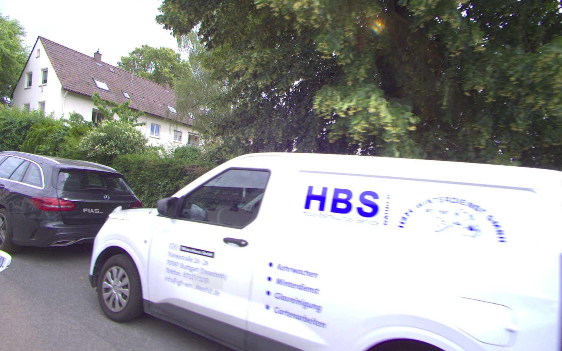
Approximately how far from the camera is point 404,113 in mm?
2745

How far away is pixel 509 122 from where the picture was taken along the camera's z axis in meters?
3.53

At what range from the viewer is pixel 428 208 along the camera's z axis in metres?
1.79

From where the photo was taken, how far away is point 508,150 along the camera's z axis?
3.40 metres

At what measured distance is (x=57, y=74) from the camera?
23.9 meters

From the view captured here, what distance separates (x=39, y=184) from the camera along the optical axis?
412cm

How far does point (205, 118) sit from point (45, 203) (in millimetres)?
24109

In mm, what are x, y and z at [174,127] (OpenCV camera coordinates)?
(-10557, -5286, 28161)

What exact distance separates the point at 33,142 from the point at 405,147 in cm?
1613

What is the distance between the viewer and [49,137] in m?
12.6

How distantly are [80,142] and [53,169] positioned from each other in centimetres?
810

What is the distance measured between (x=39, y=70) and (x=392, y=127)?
33.0m

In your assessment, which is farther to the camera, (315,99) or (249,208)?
(249,208)

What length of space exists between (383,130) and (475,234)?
183cm

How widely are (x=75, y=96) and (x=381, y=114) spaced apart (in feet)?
95.6

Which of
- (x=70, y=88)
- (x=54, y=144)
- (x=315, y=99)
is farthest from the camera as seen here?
(x=70, y=88)

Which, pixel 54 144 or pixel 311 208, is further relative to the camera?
pixel 54 144

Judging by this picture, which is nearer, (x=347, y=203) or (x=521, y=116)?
(x=347, y=203)

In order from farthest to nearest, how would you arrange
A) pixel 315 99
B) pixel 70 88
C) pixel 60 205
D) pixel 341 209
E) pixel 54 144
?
pixel 70 88 → pixel 54 144 → pixel 60 205 → pixel 315 99 → pixel 341 209

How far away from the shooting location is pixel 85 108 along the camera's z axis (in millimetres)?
25148

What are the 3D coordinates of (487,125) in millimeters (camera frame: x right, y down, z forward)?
(2472, -671, 3481)

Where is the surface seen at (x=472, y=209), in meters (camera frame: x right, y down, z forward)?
(1.12, 0.15, 1.70)

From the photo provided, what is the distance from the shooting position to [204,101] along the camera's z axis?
8024 mm
